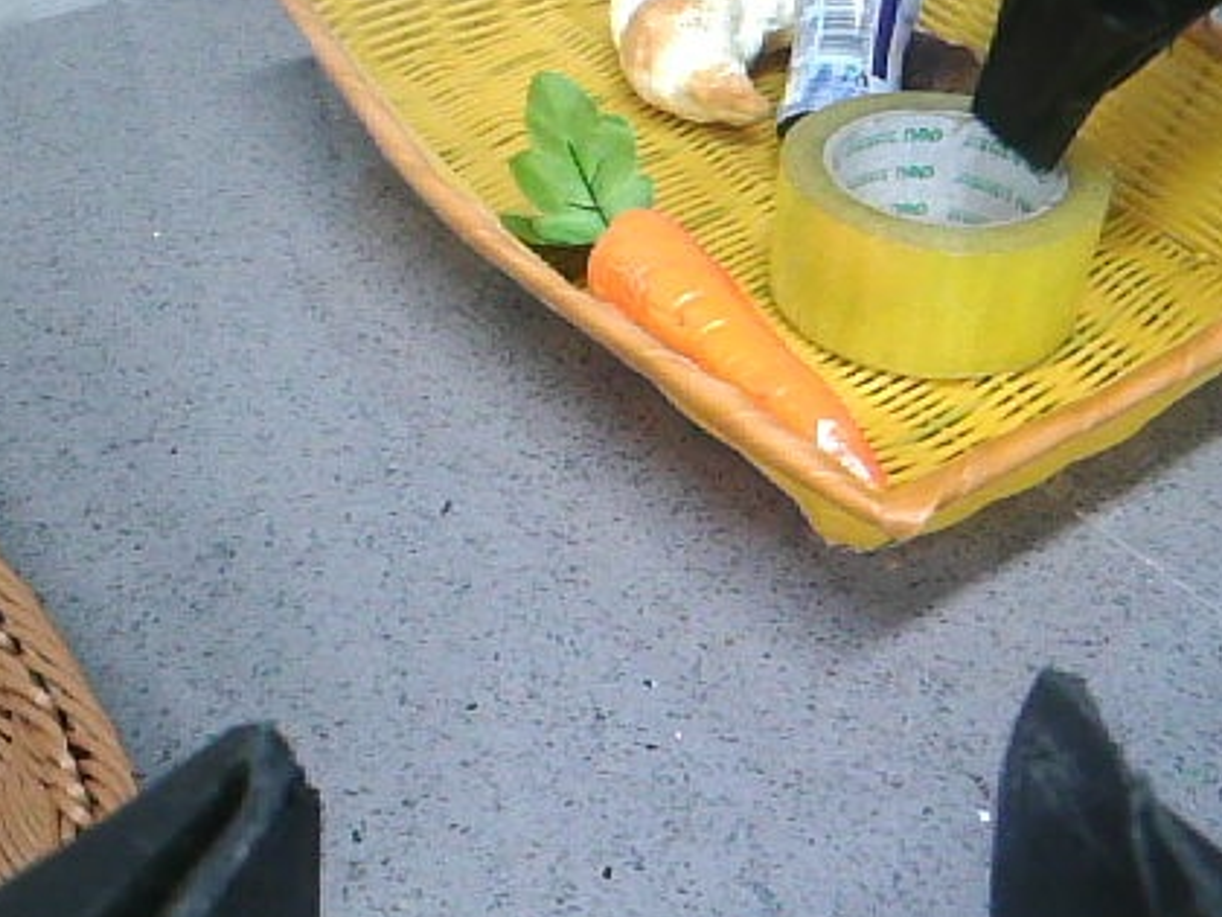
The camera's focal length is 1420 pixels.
Operator: how wide is the tape, more than 20 centimeters?
Robot: No.
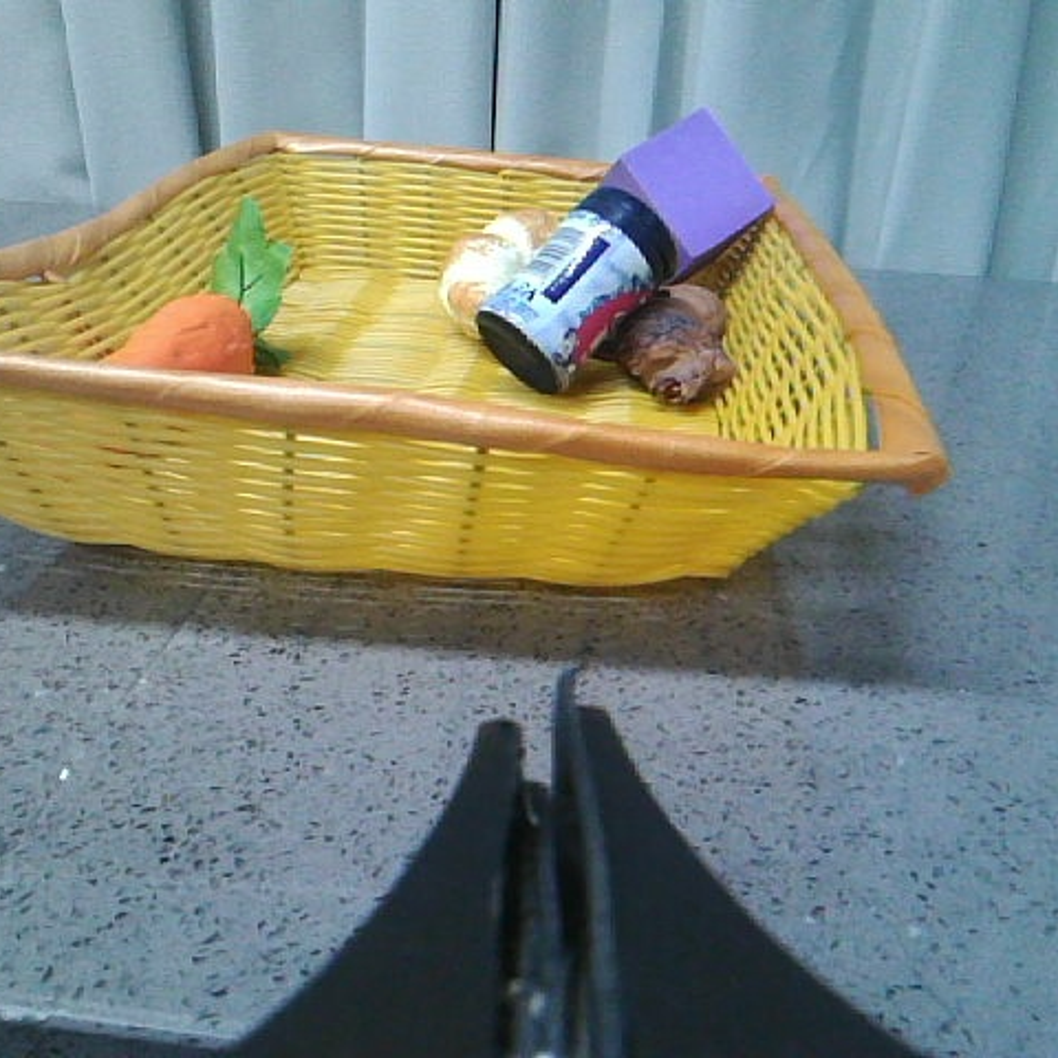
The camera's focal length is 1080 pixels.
Operator: how wide is the small bottle, more than 7 centimeters?
Robot: No.
